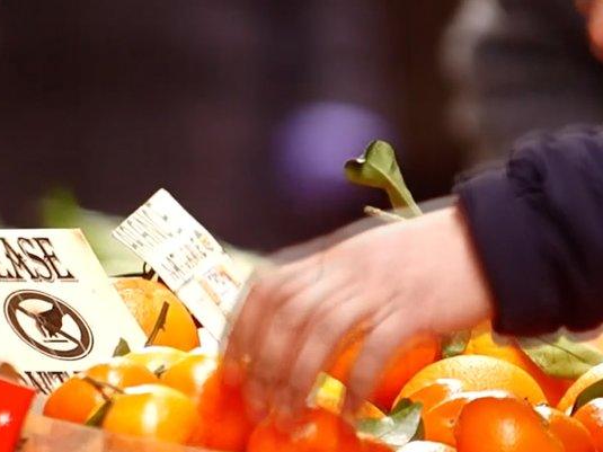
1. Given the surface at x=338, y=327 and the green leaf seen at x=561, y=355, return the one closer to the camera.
the surface at x=338, y=327
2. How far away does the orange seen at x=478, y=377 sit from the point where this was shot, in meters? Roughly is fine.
approximately 1.21 meters
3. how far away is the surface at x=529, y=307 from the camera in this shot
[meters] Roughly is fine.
approximately 0.94 meters
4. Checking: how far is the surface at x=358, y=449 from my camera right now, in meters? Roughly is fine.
approximately 1.03 meters
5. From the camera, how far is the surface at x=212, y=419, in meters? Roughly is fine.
approximately 1.03 meters
